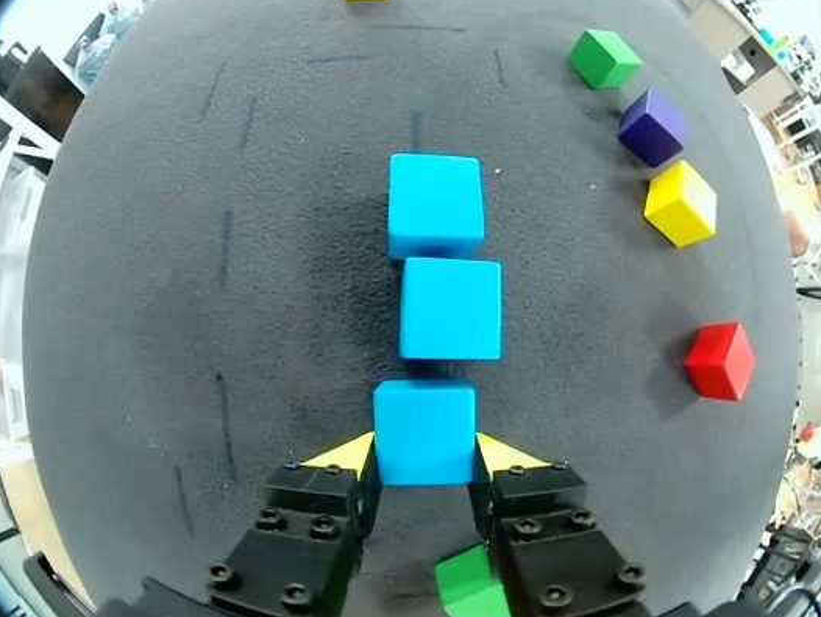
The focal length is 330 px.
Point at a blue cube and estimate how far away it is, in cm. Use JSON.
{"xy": [434, 189], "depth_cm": 9.8}
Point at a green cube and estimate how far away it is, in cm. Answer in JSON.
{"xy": [601, 57], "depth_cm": 12.4}
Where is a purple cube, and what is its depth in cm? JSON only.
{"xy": [653, 125], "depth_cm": 11.9}
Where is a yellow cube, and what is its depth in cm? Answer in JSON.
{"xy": [681, 205], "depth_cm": 11.5}
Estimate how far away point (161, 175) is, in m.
0.117
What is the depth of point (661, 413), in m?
0.131
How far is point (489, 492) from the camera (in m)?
0.074
